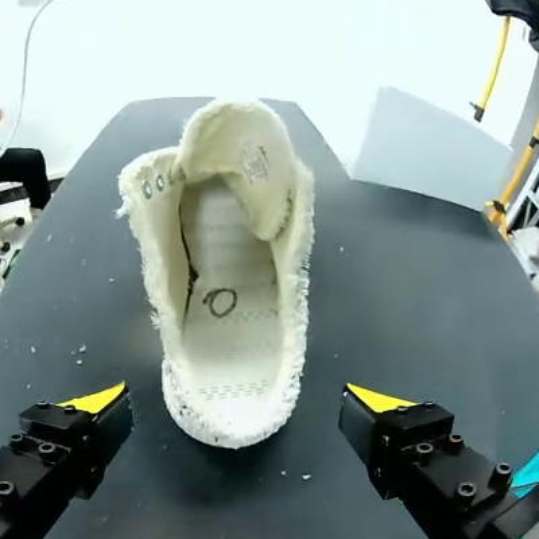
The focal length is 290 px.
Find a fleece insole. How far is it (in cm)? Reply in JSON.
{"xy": [232, 334], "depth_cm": 17.7}
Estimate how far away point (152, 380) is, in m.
0.165
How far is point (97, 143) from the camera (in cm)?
37.7
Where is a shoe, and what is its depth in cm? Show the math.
Location: (232, 152)
Edges: (147, 294), (308, 254)
Apparent size = √((308 - 147)² + (294 - 254)²) = 166 px
Physical size ≈ 8.0 cm
Depth = focal length × physical size / apparent size = 290 × 8.0 / 166 = 14.0 cm
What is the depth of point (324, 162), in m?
0.361
